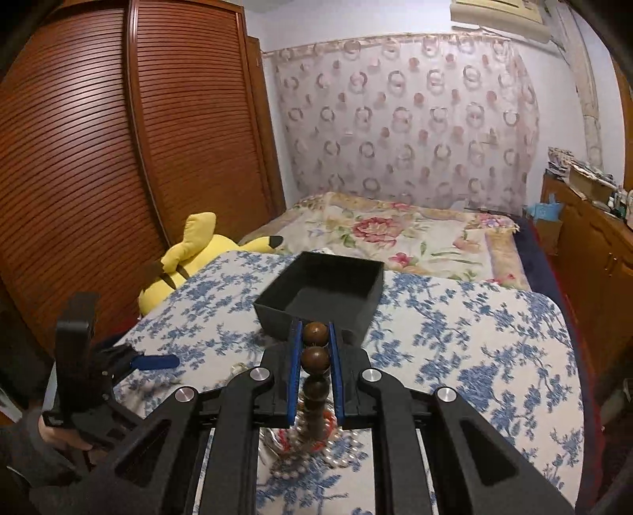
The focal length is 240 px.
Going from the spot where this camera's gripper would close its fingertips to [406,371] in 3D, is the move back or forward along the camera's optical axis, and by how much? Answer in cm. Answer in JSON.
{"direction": "forward", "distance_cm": 10.6}

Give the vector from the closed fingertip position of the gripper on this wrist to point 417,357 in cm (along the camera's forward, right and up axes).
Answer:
(11.7, 11.5, -6.6)

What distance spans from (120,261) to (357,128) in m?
1.951

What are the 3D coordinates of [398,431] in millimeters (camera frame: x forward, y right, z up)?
(52, 22, -44)

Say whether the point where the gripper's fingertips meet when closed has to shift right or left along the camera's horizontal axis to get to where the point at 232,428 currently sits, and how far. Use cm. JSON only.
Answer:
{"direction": "left", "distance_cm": 2.4}

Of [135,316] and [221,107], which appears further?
[221,107]

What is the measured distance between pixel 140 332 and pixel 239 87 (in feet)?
4.215

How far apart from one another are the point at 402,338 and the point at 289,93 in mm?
2346

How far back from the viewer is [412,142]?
5.567ft

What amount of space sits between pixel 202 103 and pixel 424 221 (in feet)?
4.089

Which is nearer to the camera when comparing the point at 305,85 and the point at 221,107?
the point at 221,107

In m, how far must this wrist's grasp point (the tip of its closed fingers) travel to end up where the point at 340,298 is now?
0.227

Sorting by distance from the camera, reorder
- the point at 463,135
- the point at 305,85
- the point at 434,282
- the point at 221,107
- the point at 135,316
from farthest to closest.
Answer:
the point at 305,85 > the point at 463,135 > the point at 221,107 > the point at 135,316 > the point at 434,282

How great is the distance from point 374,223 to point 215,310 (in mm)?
1023

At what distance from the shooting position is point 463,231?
1.031 metres

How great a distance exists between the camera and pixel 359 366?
0.280 feet

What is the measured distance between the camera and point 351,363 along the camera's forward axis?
87 mm

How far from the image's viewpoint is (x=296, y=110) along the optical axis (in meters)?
1.930

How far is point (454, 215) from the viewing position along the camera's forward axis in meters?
1.184

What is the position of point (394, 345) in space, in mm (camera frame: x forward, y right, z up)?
(269, 94, -92)

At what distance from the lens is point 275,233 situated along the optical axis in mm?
1136

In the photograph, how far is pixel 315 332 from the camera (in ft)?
0.377

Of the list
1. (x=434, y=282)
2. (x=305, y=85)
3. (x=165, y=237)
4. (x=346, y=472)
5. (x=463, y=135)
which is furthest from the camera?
(x=305, y=85)

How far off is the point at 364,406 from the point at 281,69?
2549mm

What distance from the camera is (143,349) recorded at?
30.5cm

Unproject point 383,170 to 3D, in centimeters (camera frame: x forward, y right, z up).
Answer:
(193.5, 59.3, 83.8)

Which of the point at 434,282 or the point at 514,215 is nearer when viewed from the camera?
the point at 434,282
